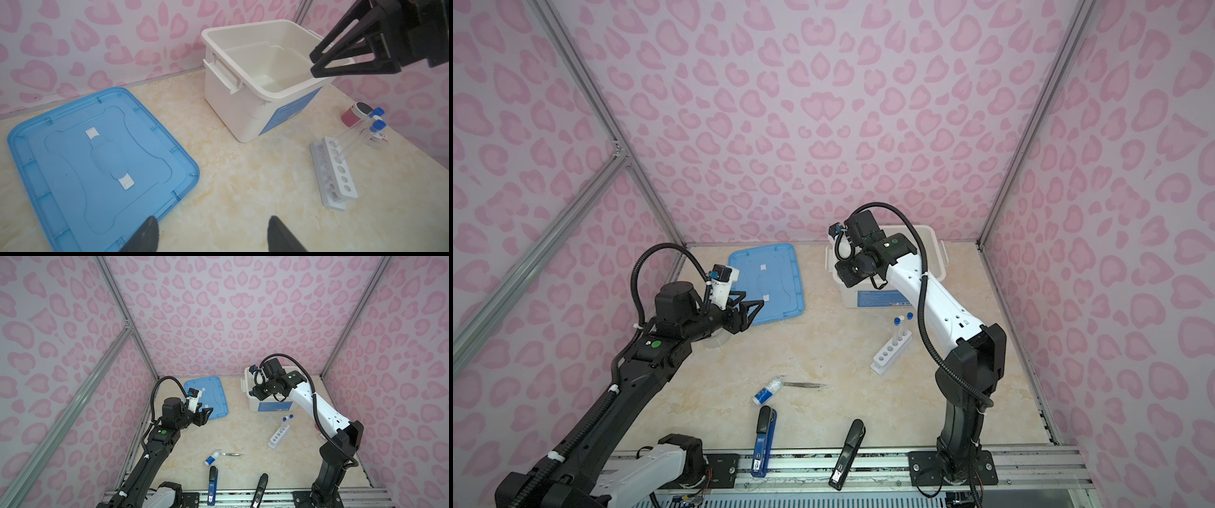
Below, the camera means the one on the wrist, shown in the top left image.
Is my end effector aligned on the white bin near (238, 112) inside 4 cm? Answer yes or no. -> no
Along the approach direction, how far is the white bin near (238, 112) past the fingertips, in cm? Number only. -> 29.4
